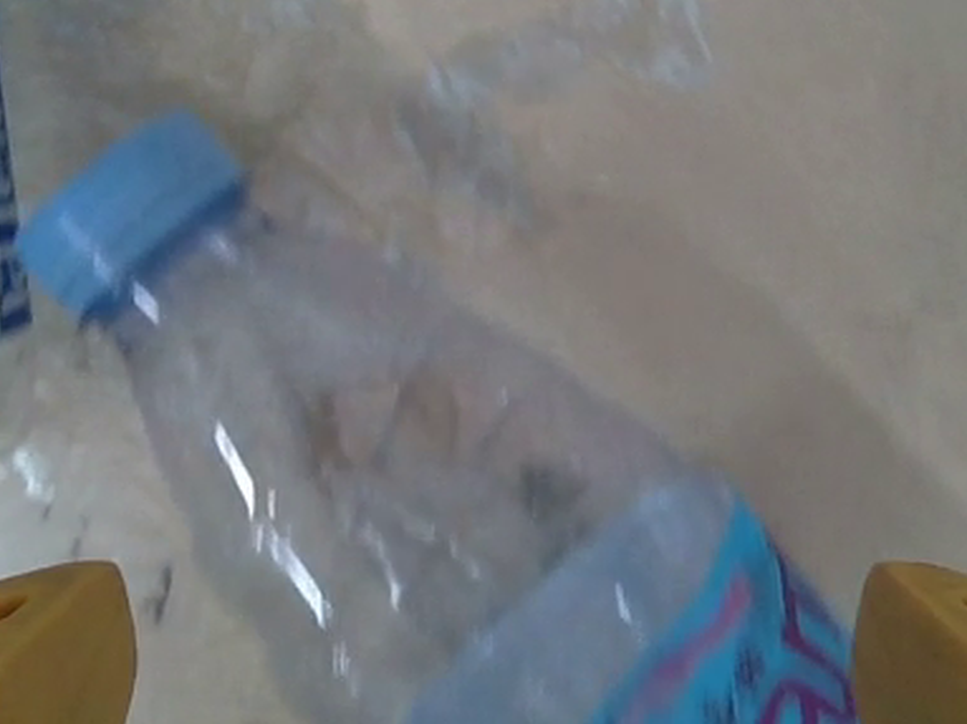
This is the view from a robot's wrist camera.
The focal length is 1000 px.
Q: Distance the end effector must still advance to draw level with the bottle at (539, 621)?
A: 32 mm more.
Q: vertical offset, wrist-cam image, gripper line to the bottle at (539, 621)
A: Target offset 37 mm down.
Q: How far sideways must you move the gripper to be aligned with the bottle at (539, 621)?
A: It comes to 6 mm right.
